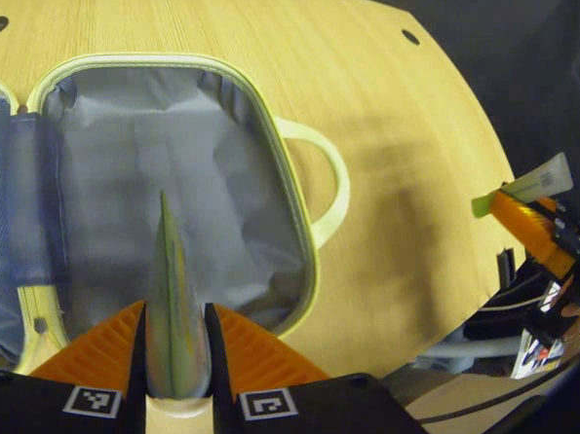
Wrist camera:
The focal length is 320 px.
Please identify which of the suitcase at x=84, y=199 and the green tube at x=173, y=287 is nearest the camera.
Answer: The green tube
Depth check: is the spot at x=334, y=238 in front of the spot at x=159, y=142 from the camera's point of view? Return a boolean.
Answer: False
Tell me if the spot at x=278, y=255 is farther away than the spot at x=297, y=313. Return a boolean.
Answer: True
